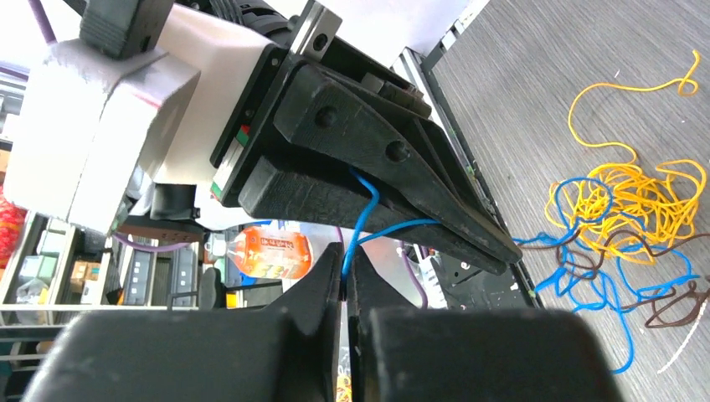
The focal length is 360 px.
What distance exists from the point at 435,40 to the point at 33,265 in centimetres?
341.6

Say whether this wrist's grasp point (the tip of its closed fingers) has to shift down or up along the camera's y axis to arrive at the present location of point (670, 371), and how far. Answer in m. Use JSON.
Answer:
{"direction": "down", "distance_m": 0.109}

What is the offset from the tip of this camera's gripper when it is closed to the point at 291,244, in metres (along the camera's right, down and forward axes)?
(-0.122, 0.064, 0.623)

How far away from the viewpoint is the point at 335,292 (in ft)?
0.300

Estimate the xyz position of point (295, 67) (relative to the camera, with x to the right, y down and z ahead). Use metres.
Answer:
(-0.018, -0.044, 0.115)

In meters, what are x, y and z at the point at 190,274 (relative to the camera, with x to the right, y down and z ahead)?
(-1.554, 0.667, 3.499)

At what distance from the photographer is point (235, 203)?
0.441ft

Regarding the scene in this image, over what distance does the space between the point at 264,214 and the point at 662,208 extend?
12.98 inches

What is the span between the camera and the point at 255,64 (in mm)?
117

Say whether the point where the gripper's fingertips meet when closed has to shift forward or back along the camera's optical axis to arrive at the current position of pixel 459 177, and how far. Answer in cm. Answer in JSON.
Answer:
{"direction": "forward", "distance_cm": 2.1}

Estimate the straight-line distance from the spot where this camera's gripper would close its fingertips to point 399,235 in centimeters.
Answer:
2.5

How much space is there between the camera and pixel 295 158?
0.424ft

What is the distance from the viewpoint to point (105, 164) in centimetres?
8.2

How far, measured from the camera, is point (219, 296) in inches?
84.25

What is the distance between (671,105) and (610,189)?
80 mm

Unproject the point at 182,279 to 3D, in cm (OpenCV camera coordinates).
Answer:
(-160.5, 70.5, 344.9)

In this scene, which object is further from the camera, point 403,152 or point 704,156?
point 704,156

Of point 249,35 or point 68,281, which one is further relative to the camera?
point 68,281

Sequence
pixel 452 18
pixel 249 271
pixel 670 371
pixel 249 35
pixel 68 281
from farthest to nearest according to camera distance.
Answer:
pixel 68 281 → pixel 249 271 → pixel 452 18 → pixel 670 371 → pixel 249 35

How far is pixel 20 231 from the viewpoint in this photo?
9.110ft

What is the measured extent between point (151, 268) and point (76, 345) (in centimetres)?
387.8

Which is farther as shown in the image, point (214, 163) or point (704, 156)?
point (704, 156)

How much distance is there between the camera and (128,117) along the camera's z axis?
0.256ft

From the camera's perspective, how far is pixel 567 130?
1.219 feet

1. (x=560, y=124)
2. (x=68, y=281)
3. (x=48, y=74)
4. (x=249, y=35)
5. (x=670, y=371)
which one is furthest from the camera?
(x=68, y=281)

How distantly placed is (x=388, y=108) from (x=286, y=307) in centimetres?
9.5

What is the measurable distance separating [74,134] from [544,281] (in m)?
0.384
